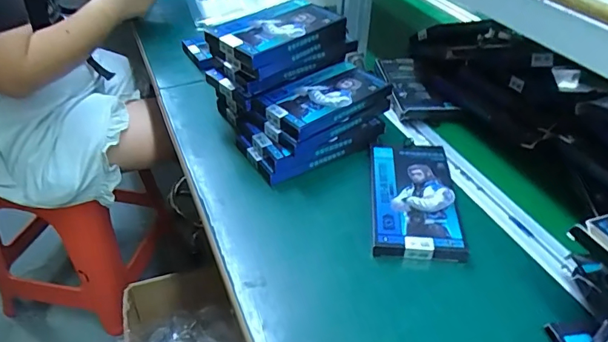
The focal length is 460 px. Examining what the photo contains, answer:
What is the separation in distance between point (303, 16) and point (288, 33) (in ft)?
0.163

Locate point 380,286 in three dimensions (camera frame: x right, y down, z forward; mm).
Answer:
(75, 113, 447)

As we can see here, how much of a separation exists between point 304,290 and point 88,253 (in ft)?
2.572

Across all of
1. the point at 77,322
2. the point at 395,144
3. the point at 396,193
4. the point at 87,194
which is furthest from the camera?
the point at 77,322

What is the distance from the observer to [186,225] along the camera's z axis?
1.362 m

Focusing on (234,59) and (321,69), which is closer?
(234,59)

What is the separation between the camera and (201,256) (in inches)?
51.99

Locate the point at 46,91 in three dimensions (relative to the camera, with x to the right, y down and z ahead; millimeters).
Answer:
(-530, -164, 943)

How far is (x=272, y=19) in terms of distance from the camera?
0.606m

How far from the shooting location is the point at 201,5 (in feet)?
3.571

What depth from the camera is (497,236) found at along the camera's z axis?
1.560ft

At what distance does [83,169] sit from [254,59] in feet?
1.741

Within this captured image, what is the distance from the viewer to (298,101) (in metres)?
0.572

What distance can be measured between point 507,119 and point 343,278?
331mm

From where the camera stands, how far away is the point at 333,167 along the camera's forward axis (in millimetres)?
576

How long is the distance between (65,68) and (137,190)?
2.144 feet

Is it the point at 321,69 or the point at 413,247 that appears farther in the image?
the point at 321,69

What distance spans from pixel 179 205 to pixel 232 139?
35.94 inches

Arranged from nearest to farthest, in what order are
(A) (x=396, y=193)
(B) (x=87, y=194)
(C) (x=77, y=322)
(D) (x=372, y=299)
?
(D) (x=372, y=299) → (A) (x=396, y=193) → (B) (x=87, y=194) → (C) (x=77, y=322)

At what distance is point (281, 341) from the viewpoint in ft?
1.329

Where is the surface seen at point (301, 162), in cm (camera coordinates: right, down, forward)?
(-0.3, -1.1, 55.7)

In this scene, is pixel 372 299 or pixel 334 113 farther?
pixel 334 113

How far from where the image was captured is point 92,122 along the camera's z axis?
89.1 cm
